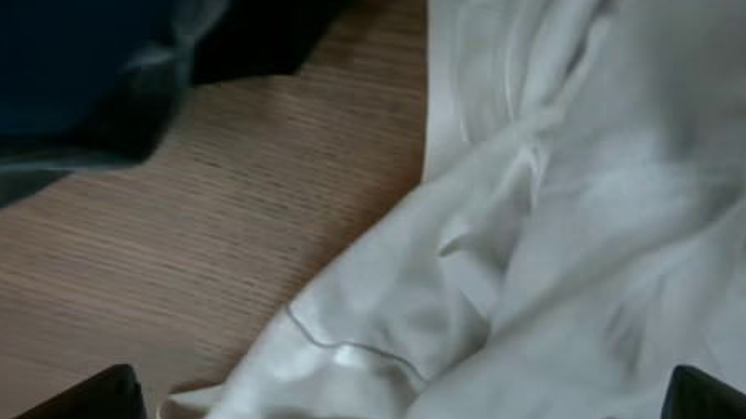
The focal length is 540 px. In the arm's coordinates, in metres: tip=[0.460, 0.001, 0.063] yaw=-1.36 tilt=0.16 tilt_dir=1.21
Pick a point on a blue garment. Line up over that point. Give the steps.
Blue garment: at (27, 2)
Going straight down, the gripper lands at: (437, 228)
Error right in the image: about -0.051 m
Error up in the image: about 0.064 m
Image right, in the arm's axes = (cos(yaw), sin(yaw)) = (cos(-1.36), sin(-1.36)) = (0.209, -0.978)
Image up, in the arm's axes = (-sin(yaw), cos(yaw)) = (0.978, 0.209)
Move = error right * image right + error up * image up = -0.051 * (0.209, -0.978) + 0.064 * (0.978, 0.209) = (0.052, 0.063) m
Target = tip + move = (0.460, 0.001) + (0.052, 0.063) = (0.512, 0.064) m
Distance to move = sqrt(0.052^2 + 0.063^2) = 0.082 m
Lined up before moving (within 0.02 m)? 0.082 >= 0.02, so no
